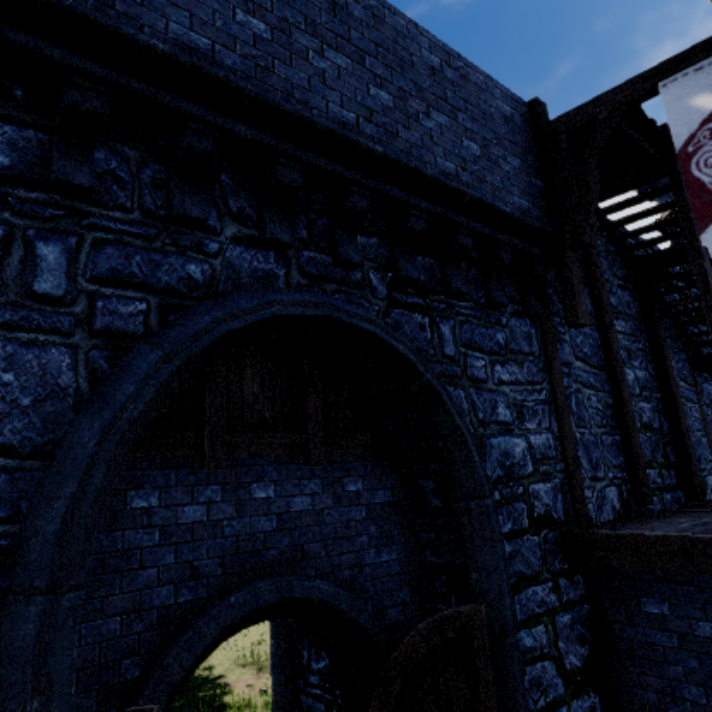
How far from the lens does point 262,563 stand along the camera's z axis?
19.1ft

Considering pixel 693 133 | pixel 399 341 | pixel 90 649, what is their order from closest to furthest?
pixel 90 649 < pixel 399 341 < pixel 693 133

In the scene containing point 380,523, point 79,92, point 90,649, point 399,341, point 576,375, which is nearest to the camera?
point 79,92

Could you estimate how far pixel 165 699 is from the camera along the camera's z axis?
4640 millimetres

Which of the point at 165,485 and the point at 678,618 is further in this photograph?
the point at 678,618

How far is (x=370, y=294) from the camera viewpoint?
21.0 ft

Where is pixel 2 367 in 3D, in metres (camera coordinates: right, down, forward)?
(-2.42, 0.07, 3.53)

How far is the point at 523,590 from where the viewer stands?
735cm

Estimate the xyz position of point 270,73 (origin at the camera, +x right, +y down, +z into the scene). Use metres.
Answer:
(-0.86, -2.84, 5.25)

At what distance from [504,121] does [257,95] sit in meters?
5.23

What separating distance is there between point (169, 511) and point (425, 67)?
21.3 feet

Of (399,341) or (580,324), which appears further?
(580,324)

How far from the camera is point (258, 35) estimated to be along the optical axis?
5.24 m

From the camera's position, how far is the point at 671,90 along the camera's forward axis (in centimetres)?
791

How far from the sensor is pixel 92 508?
3.61 metres

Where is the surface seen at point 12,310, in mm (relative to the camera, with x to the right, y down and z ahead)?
(-2431, -324, 3628)

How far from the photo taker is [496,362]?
804cm

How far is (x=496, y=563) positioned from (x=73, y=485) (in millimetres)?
4910

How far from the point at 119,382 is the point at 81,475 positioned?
28.1 inches

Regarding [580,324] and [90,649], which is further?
[580,324]

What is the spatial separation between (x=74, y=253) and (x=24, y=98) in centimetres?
130

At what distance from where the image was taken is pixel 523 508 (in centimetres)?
775

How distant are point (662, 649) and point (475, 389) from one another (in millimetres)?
4040
